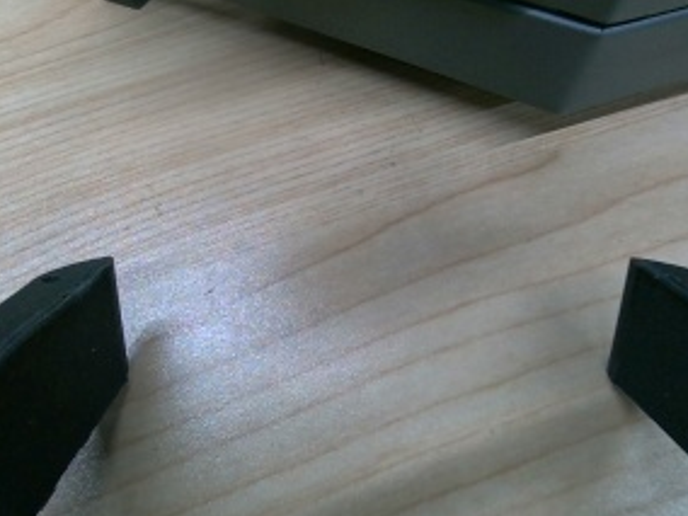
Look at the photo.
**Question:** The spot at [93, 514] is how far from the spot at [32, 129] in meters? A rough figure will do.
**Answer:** 0.12 m.

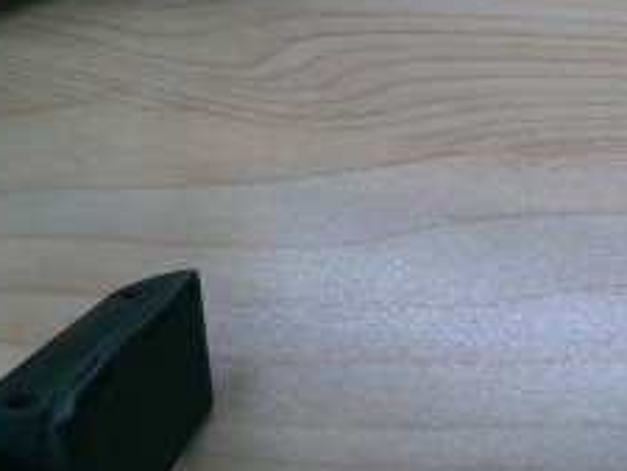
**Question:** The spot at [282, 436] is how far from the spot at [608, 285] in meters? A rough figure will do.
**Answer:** 0.08 m.

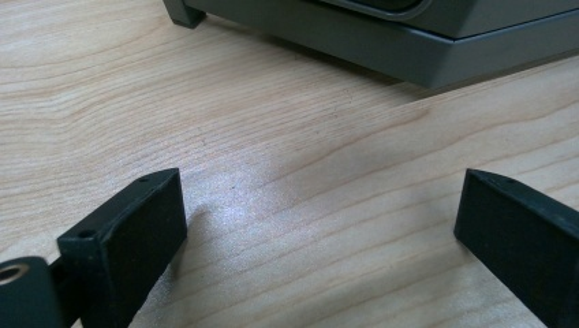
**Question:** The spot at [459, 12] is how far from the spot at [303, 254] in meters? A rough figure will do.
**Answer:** 0.12 m.

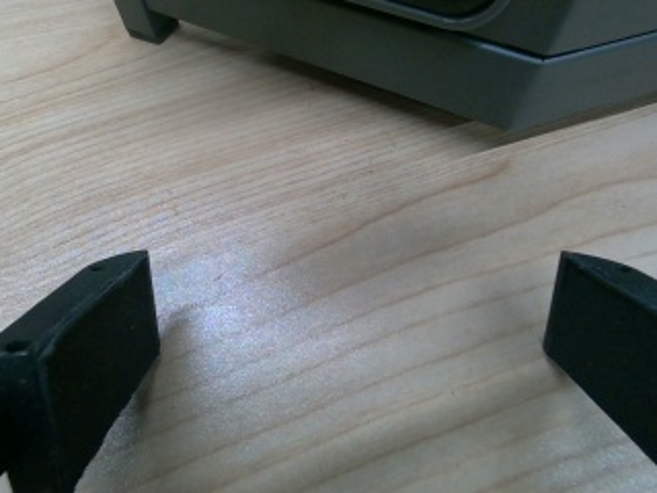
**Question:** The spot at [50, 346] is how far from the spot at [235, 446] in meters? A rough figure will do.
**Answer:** 0.07 m.

